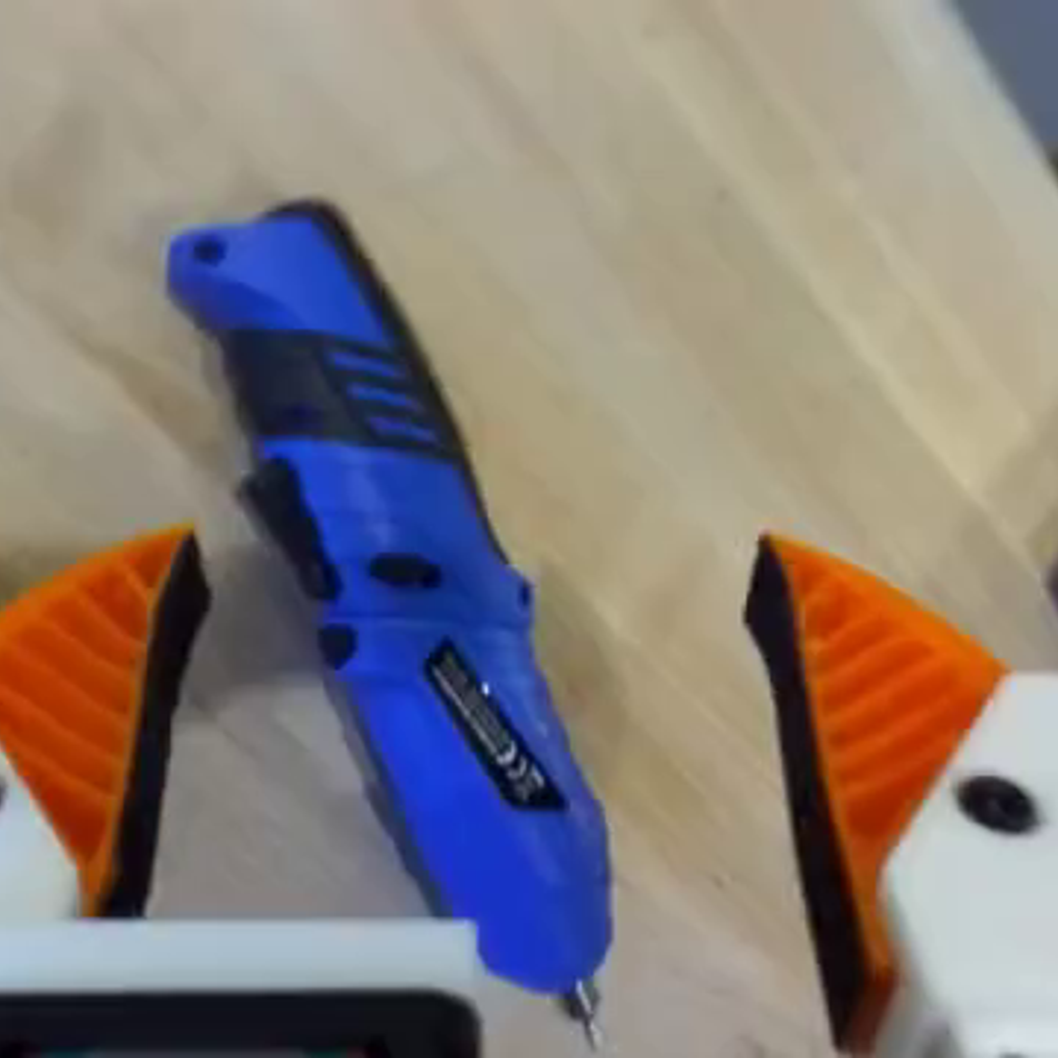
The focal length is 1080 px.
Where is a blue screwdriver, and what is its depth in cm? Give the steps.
Pixel: (365, 501)
Edge pixels: (329, 664), (523, 581)
Size in the image = √((523 - 329)² + (664 - 581)²) = 211 px
Real size ≈ 4.8 cm
Depth = focal length · real size / size in the image = 1080 · 4.8 / 211 = 24.6 cm
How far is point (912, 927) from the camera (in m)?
0.11
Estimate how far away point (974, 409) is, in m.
0.41
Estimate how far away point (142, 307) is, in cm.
26.7
